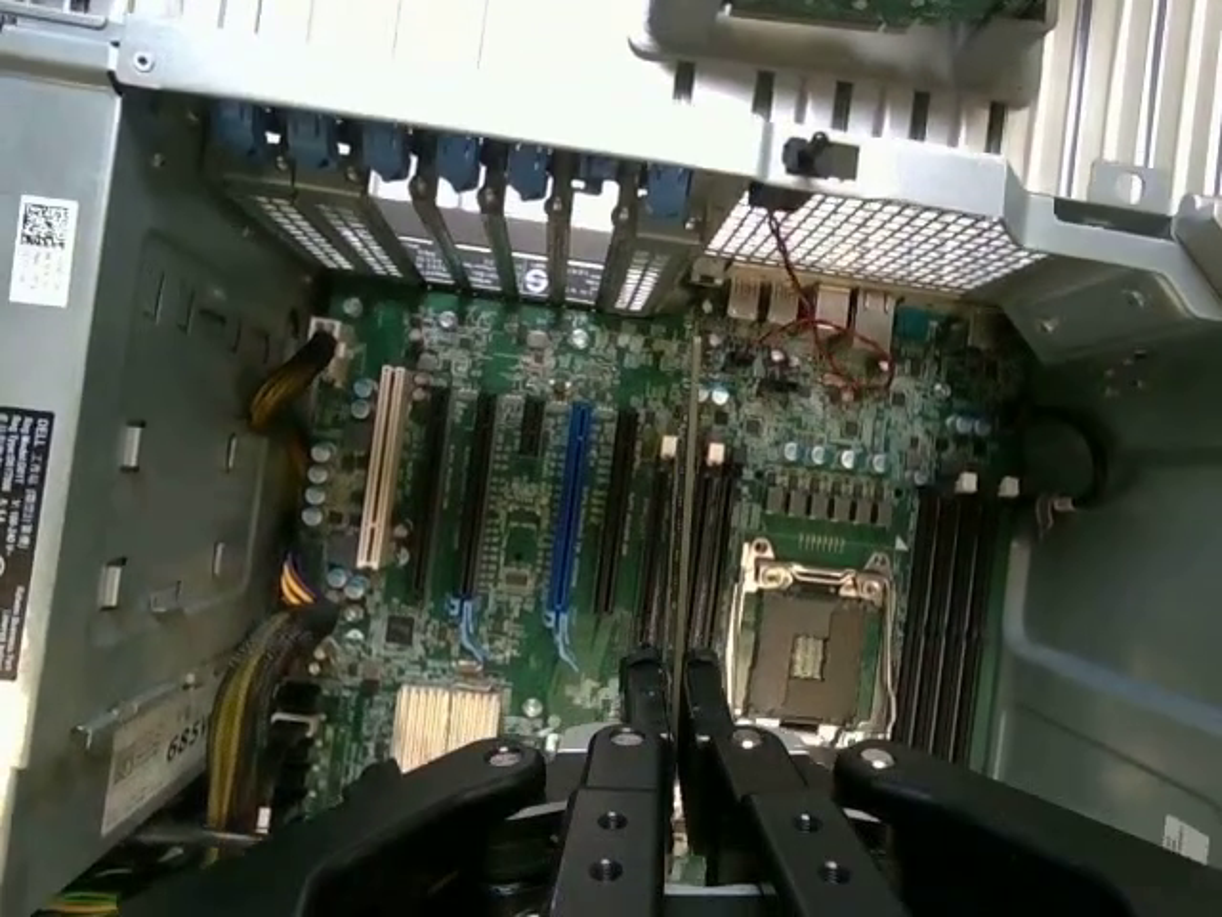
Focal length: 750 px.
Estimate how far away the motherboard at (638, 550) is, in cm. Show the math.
Physical size ≈ 26.9 cm
Edges: (294, 547), (907, 554)
Size in the image = √((907 - 294)² + (554 - 547)²) = 613 px
Distance from the camera = focal length × physical size / size in the image = 750 × 26.9 / 613 = 32.9 cm
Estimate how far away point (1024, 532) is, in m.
0.345
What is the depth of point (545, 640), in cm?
33.2
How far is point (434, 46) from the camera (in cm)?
34.8
